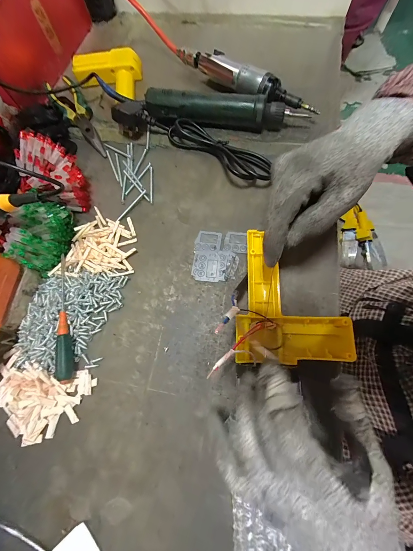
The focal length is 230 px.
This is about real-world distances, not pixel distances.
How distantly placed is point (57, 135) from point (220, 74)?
283 mm

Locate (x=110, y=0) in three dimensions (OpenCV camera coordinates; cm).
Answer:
(-20.3, -57.9, 48.7)

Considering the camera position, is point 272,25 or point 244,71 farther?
point 272,25

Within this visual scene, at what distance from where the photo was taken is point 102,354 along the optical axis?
0.873ft

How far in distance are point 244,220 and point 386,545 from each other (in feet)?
0.988

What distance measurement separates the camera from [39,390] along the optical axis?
24.3 cm

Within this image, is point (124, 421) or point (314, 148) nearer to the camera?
point (314, 148)

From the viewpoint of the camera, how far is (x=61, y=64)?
0.441m

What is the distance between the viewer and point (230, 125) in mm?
362

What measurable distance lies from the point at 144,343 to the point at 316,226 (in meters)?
0.218

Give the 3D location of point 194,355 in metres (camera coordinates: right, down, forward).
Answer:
(-0.013, 0.090, 0.261)

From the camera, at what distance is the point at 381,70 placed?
1.384 metres

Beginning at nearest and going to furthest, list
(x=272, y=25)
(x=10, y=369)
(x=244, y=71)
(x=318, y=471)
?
(x=318, y=471)
(x=10, y=369)
(x=244, y=71)
(x=272, y=25)

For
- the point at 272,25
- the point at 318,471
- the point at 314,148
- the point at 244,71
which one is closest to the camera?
the point at 318,471

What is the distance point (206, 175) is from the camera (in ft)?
1.113

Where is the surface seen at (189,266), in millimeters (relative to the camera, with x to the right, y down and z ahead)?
(-21, -12, 297)

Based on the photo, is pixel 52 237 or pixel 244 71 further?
pixel 244 71

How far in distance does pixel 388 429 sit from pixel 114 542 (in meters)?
0.344

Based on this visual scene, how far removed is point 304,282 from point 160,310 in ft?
0.581

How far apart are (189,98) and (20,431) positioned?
0.469m

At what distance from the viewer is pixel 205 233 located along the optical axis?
31.1 cm

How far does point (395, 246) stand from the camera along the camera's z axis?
1.088 m

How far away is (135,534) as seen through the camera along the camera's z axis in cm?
21.2
